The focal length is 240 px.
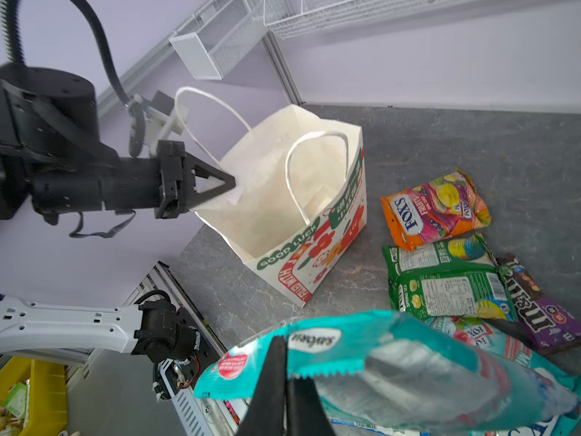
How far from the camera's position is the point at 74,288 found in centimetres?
63.0

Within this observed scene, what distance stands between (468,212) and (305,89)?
26.71 inches

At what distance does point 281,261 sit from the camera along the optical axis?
0.328 metres

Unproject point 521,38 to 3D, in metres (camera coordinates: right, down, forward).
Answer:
(0.421, -0.308, 0.448)

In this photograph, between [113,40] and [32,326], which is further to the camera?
[113,40]

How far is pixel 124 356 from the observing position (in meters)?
0.619

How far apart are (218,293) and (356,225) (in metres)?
0.367

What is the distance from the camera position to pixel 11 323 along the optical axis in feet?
1.090

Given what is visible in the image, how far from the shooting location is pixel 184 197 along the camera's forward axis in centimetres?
28.2

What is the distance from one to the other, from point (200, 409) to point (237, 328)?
142mm

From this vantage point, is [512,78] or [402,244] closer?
[402,244]

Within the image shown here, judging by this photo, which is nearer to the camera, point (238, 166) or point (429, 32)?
point (238, 166)

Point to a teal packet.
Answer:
[346, 339]

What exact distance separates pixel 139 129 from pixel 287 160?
0.209 meters

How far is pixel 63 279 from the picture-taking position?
60.5 centimetres

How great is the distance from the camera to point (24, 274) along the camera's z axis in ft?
1.806

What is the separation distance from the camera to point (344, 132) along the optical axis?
0.338m

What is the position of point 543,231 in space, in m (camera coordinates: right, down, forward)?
(0.384, 0.019, 0.384)
